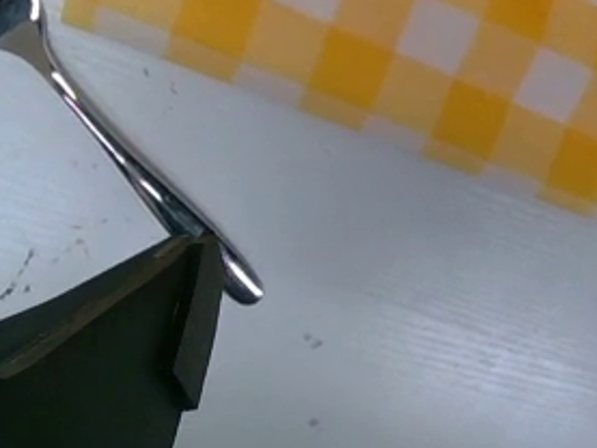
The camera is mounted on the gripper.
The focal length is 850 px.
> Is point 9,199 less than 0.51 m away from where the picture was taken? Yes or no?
Yes.
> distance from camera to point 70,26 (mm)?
324 mm.
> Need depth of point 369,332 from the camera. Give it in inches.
14.7 in.
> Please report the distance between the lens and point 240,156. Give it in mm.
344 mm.
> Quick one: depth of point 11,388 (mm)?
93 mm.
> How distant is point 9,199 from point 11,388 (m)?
0.266 m.
